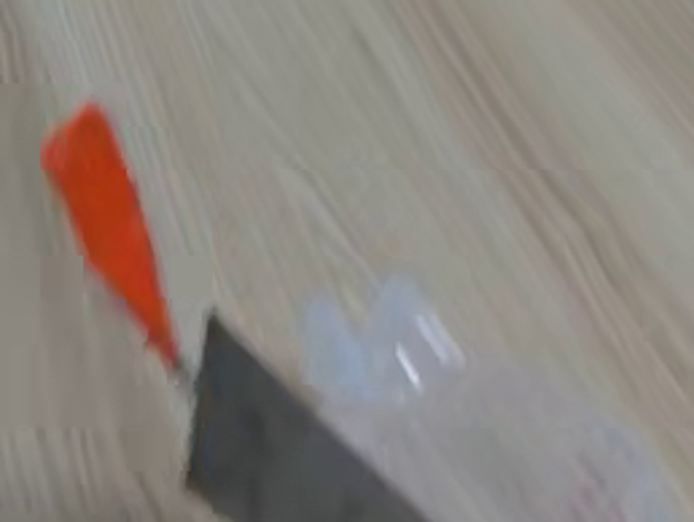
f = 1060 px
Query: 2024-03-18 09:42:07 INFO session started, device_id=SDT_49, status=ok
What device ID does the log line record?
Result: SDT_49
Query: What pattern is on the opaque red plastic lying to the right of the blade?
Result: The plastic isn't opaque red; it's mostly clear.
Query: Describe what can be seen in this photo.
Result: A tool with an orange handle and a flat dark grey blade lies on a light wood-grain surface. Beside it is some clear, shiny plastic that looks like a bag or wrapper. The picture is rather blurry.
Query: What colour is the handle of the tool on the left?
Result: Orange
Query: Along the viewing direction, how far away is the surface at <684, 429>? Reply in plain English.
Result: I'd say 36.8 centimetres.
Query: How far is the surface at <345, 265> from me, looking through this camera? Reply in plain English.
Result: 40.8 centimetres.
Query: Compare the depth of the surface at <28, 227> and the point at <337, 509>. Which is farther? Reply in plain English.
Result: Farther: the surface at <28, 227>
